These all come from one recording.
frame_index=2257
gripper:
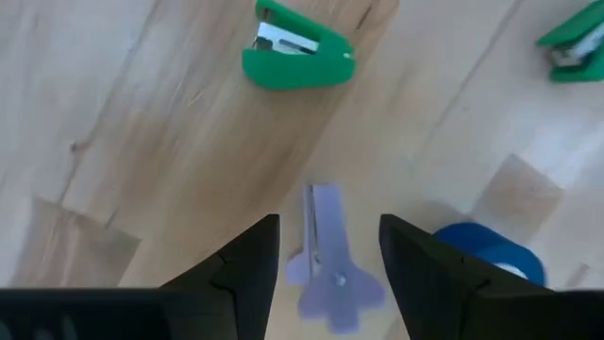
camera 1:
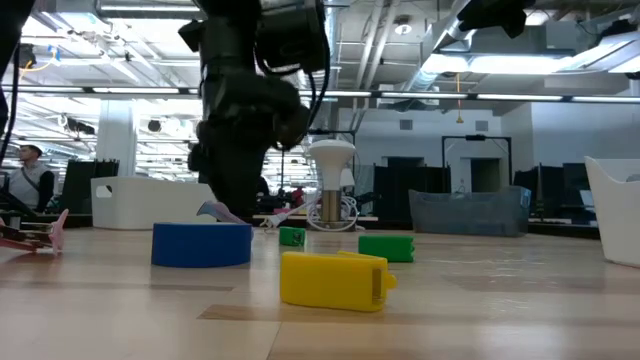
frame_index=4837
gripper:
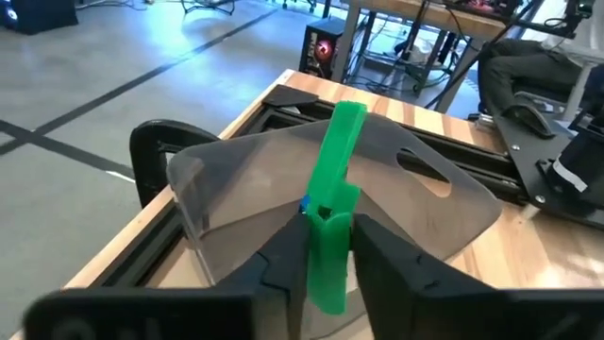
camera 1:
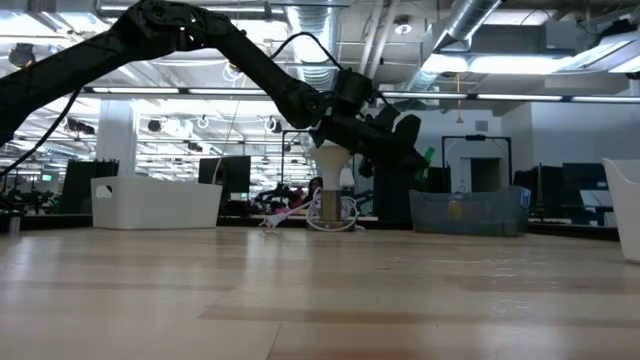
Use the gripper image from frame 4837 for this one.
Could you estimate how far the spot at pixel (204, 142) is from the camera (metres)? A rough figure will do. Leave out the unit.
0.27
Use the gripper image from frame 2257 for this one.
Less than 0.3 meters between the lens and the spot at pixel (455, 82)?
Yes
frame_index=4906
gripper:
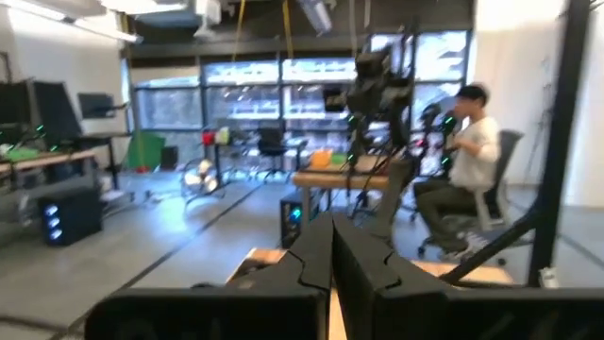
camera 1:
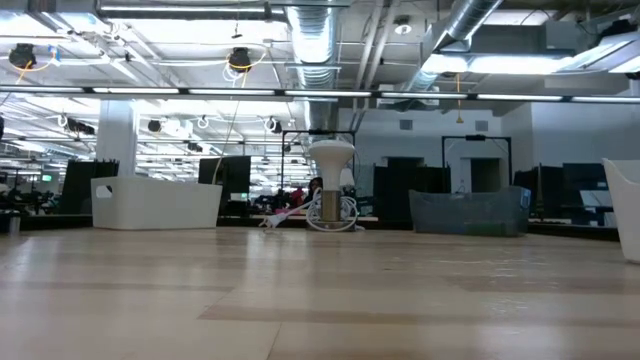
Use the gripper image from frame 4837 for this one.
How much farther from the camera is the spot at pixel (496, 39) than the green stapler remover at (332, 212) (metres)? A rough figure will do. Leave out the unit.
1.18
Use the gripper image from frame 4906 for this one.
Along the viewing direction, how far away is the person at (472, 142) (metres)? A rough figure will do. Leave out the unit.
2.05
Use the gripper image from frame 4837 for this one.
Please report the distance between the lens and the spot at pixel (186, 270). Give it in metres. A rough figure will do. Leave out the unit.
0.22
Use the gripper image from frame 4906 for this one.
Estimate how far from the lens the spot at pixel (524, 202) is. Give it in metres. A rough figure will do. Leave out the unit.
3.77
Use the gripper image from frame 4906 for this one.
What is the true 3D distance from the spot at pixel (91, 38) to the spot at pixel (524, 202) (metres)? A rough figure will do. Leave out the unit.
6.61
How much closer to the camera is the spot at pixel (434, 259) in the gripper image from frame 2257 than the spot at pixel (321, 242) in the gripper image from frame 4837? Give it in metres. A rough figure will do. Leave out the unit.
0.03
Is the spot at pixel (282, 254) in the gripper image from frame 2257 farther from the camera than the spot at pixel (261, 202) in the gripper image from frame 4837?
No
